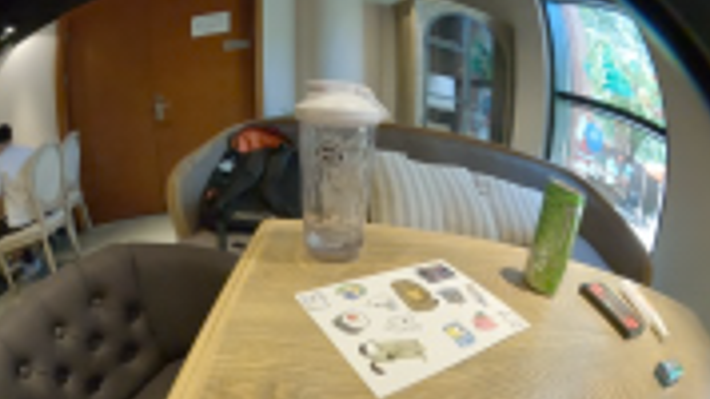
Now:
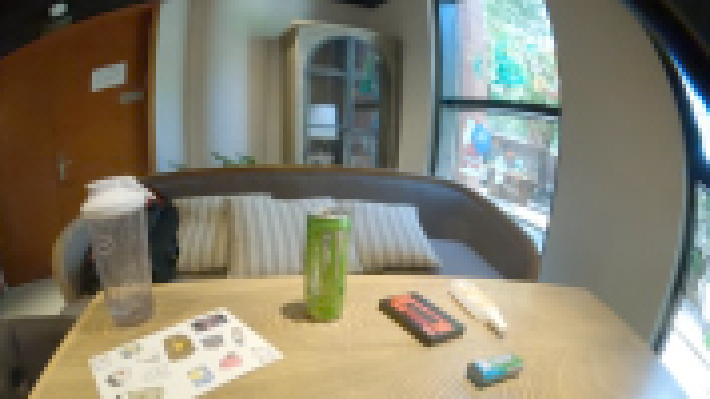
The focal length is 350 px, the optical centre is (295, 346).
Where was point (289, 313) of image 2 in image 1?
[509, 278]
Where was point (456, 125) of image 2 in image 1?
[569, 119]
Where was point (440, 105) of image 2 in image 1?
[555, 97]
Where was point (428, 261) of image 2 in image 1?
hidden
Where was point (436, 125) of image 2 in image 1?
[552, 116]
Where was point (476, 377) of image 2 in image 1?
[663, 376]
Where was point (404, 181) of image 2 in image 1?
[534, 165]
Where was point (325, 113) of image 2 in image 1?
[443, 84]
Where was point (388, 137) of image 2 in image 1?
[503, 118]
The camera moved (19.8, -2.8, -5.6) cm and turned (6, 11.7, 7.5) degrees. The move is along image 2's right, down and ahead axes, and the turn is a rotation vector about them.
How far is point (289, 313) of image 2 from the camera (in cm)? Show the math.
In image 1: (509, 278)
Lens distortion: too large to triangulate
Estimated depth ~ 51.1 cm
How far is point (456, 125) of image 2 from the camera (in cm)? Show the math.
In image 1: (569, 119)
Lens distortion: too large to triangulate
Estimated depth ~ 185.4 cm
